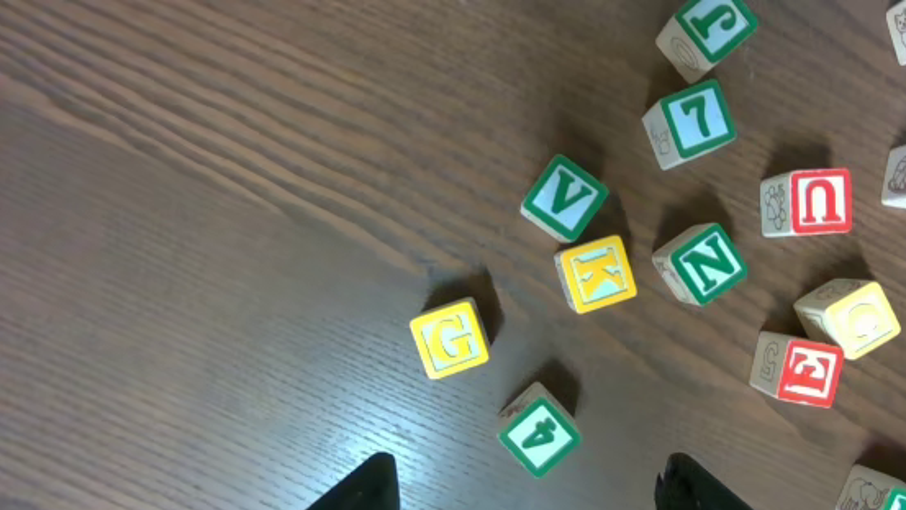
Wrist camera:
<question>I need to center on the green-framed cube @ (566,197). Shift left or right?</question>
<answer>right</answer>
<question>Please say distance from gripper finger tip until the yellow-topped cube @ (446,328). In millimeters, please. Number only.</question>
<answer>157</answer>
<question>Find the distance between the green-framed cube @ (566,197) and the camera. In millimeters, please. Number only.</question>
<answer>246</answer>
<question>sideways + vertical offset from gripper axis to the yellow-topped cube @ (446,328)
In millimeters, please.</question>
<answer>36 to the left, 50 down</answer>
